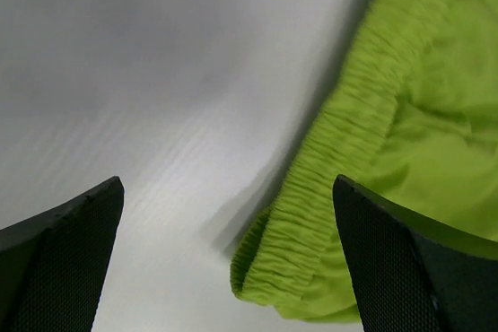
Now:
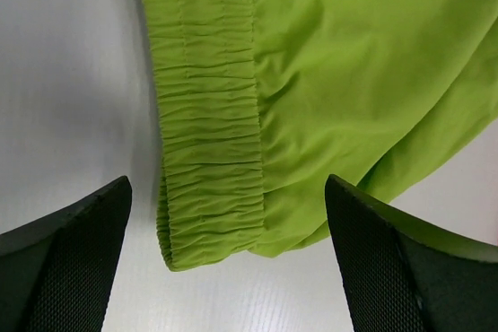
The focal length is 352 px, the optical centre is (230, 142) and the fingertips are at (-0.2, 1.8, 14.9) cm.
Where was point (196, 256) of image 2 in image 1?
[256, 295]
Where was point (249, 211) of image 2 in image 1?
[299, 282]
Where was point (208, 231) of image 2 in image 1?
[271, 283]
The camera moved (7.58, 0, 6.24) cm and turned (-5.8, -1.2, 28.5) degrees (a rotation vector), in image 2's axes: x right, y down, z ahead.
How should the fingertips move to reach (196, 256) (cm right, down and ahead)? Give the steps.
In image 1: (256, 295)
Lens distortion: small
Corrected for the turn = (256, 295) rotated by (5.8, 1.2, -28.5) degrees = (321, 225)
Parallax in x = 321 − 196 = 125 px
Pixels from centre = 321 − 230 = 91 px
Depth = (focal length × move right − pixels from centre × move ahead) ÷ parallax = (352 × 7.58 − 91 × 6.24) ÷ 125 = (2668.16 − 567.84) ÷ 125 = 2100.32 ÷ 125 = 16.8 cm
Right of the camera = (x − centre x) × depth ÷ focal length = (196 − 230) × 16.8 ÷ 352 = -1.6 cm
Down from the camera = (y − centre y) × depth ÷ focal length = (256 − 142) × 16.8 ÷ 352 = 5.4 cm
From the fingertips = (right, down, depth) − fingertips = (-1.6, 5.4, 16.8) − (-0.2, 1.8, 14.9) = (-1.4, 3.6, 1.9) cm
Between the fingers? no
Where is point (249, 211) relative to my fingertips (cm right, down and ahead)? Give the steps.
In image 1: (299, 282)
Lens distortion: small
Corrected for the turn = (299, 282) rotated by (5.8, 1.2, -28.5) degrees = (353, 194)
Parallax in x = 353 − 249 = 104 px
Pixels from centre = 353 − 230 = 123 px
Depth = (focal length × move right − pixels from centre × move ahead) ÷ parallax = (352 × 7.58 − 123 × 6.24) ÷ 104 = (2668.16 − 767.52) ÷ 104 = 1900.64 ÷ 104 = 18.3 cm
Right of the camera = (x − centre x) × depth ÷ focal length = (249 − 230) × 18.3 ÷ 352 = 1.0 cm
Down from the camera = (y − centre y) × depth ÷ focal length = (211 − 142) × 18.3 ÷ 352 = 3.6 cm
From the fingertips = (right, down, depth) − fingertips = (1.0, 3.6, 18.3) − (-0.2, 1.8, 14.9) = (1.2, 1.8, 3.4) cm
Between the fingers? no
